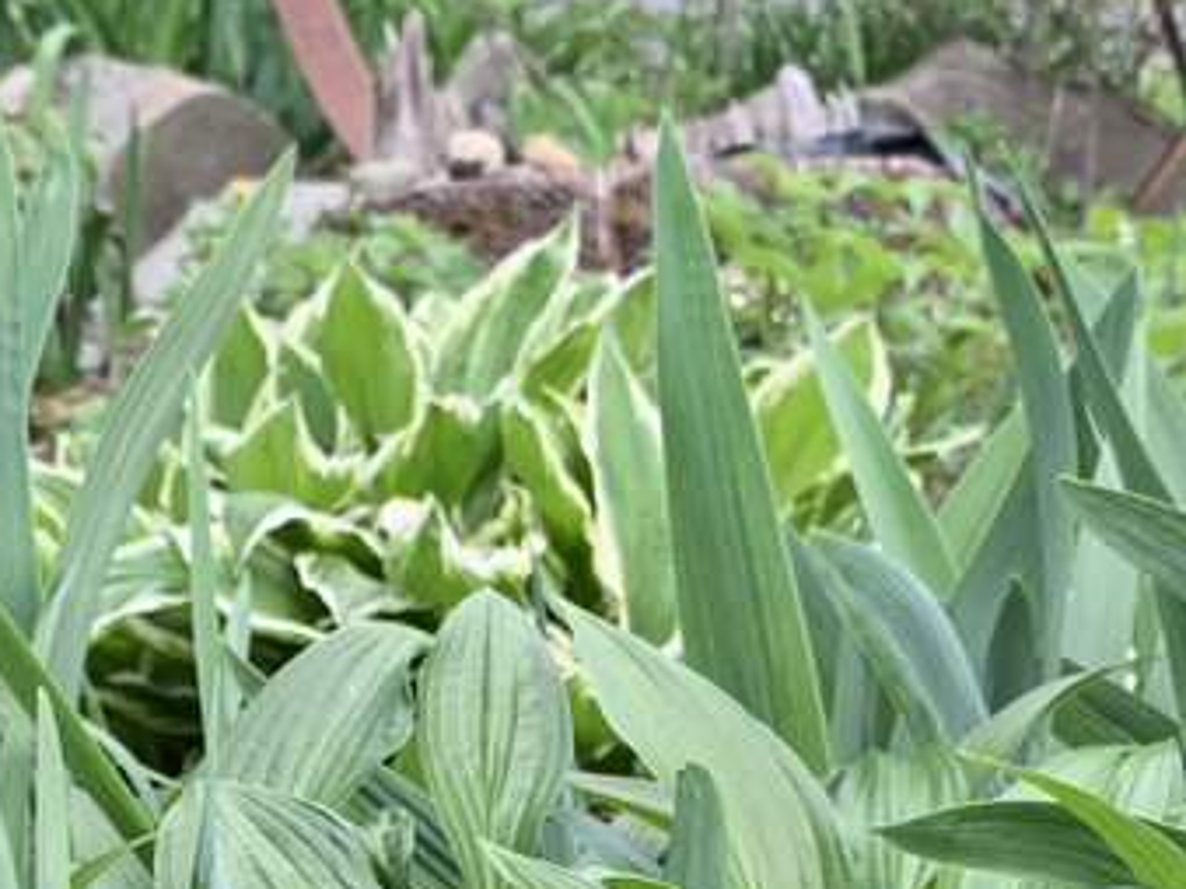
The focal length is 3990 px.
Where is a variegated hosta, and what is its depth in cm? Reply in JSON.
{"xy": [442, 463], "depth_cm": 323.9}
